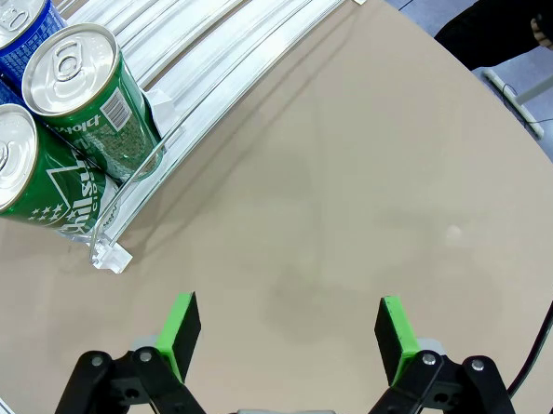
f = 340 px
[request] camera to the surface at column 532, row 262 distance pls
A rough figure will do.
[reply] 298 millimeters
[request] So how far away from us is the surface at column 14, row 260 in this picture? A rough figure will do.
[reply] 232 millimeters
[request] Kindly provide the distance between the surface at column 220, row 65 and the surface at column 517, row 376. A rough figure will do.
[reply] 452 millimeters
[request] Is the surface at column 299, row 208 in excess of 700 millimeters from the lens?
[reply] no
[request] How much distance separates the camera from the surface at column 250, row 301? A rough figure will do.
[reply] 256 millimeters
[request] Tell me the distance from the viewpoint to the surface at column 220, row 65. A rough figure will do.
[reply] 277 millimeters
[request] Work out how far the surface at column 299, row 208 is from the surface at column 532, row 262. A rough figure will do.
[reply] 279 millimeters
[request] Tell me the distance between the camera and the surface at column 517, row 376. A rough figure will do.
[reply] 275 millimeters
